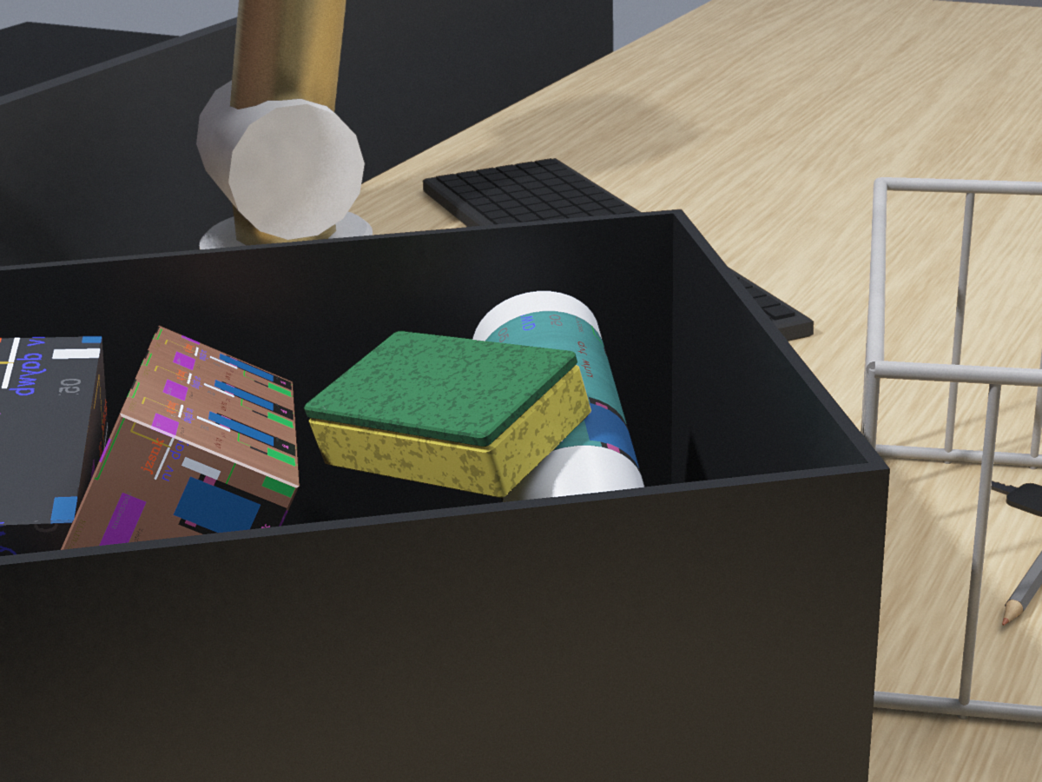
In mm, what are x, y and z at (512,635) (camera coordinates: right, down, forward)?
(-3, 88, 587)

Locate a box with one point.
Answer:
(193, 451)

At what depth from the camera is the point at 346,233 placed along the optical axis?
4.096ft

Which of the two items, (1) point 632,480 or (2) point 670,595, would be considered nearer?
(2) point 670,595

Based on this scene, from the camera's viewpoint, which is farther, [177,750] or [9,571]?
[177,750]

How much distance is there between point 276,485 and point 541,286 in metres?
0.28

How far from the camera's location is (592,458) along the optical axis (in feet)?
2.29

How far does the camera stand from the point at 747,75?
178.8 cm

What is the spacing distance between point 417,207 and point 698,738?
2.812 ft

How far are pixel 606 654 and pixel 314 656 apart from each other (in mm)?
106

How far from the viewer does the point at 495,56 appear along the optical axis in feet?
6.74

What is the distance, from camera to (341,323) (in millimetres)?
842

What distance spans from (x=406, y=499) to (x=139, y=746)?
0.33 metres

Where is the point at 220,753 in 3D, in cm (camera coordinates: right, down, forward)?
(-10.9, 13.1, 58.8)

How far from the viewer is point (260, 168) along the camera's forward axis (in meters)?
1.17

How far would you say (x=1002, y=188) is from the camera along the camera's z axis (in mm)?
875

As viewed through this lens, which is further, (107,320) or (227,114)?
(227,114)

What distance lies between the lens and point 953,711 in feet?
2.38
